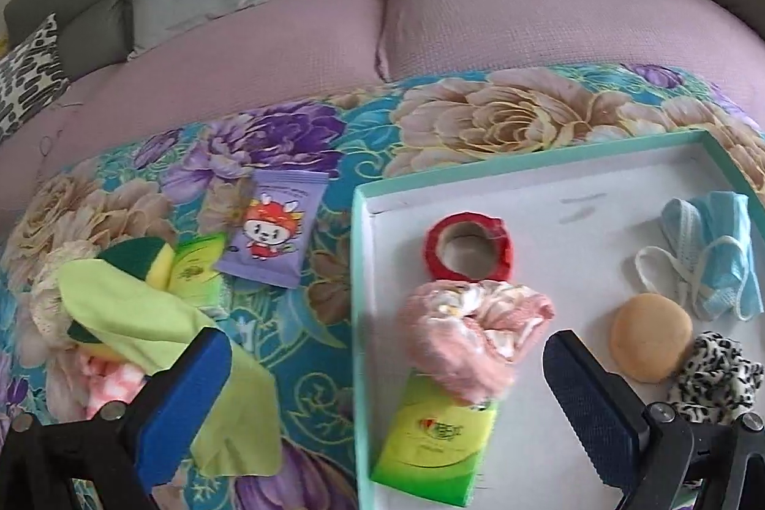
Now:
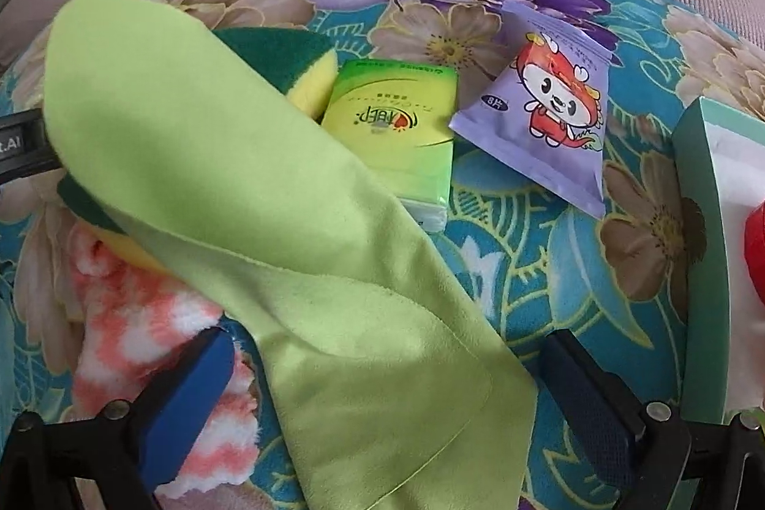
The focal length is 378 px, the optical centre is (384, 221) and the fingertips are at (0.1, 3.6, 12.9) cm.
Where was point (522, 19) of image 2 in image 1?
[257, 185]
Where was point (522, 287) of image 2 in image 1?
[265, 333]
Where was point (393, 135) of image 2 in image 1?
[194, 280]
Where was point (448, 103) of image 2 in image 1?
[217, 255]
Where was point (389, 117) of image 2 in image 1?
[192, 271]
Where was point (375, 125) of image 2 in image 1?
[187, 277]
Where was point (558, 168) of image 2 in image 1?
[272, 269]
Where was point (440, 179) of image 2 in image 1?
[214, 294]
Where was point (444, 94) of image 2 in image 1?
[216, 250]
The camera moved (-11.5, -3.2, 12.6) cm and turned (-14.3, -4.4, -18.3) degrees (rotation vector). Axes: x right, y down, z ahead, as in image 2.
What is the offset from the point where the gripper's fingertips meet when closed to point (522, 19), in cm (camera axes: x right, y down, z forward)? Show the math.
Same point in image 1: (257, 185)
Lens distortion: too large to triangulate
Estimated depth ≈ 14.3 cm
Right of the camera ≈ 6.2 cm
Down from the camera ≈ -9.0 cm
Offset = (right, down, depth) - fingertips = (6.2, -9.0, 14.3) - (0.1, 3.6, 12.9) = (6.1, -12.6, 1.4) cm
Between the fingers? no
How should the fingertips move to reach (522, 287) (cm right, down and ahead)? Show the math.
Same point in image 1: (265, 333)
Lens distortion: too large to triangulate
Estimated depth ≈ 11.7 cm
Right of the camera ≈ 4.5 cm
Down from the camera ≈ 2.2 cm
Offset = (right, down, depth) - fingertips = (4.5, 2.2, 11.7) - (0.1, 3.6, 12.9) = (4.4, -1.4, -1.2) cm
Between the fingers? maybe
